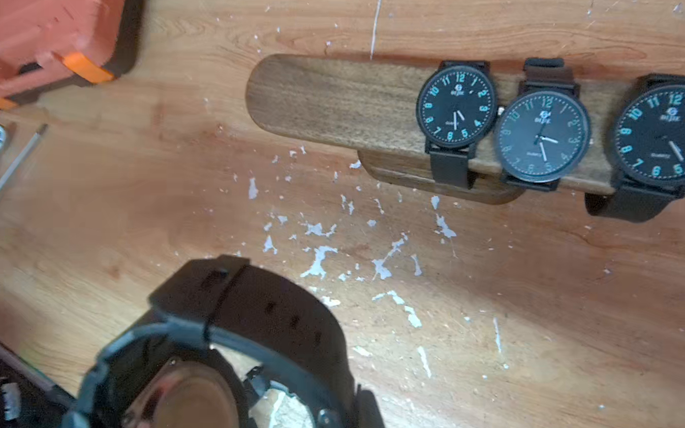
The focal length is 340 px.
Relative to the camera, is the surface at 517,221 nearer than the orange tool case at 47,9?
yes
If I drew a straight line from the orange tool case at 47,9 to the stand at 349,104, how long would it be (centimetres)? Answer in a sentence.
They're about 44.2 centimetres apart.
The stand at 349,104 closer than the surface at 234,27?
yes
